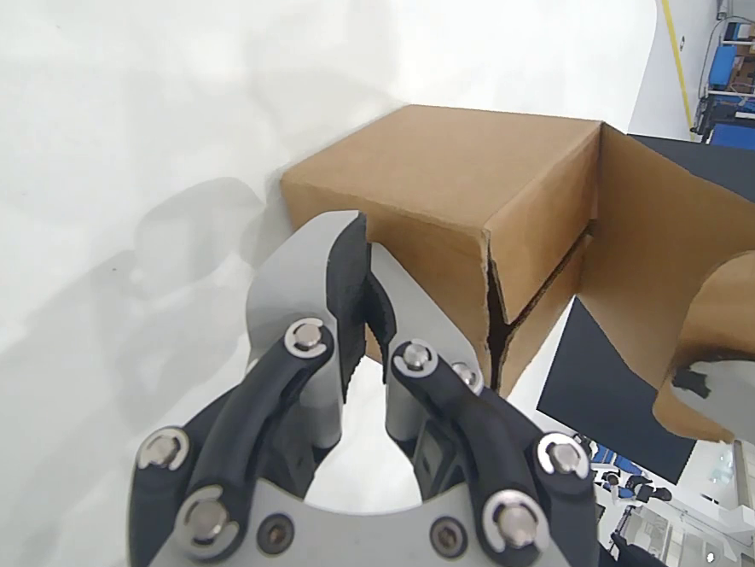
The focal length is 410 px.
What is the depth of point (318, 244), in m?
0.096
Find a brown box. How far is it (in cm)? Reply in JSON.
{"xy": [509, 215], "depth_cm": 10.7}
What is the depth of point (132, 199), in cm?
11.1
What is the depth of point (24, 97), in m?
0.088
